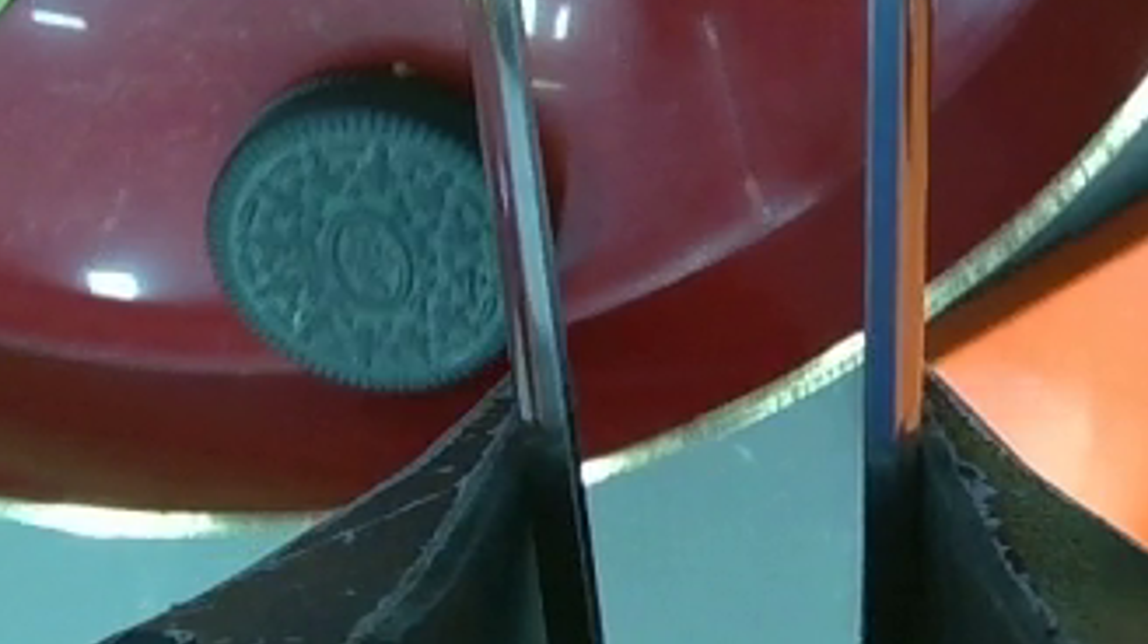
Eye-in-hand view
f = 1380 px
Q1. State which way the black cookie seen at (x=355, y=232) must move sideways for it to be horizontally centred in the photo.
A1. right

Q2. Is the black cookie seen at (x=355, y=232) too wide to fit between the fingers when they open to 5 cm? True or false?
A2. false

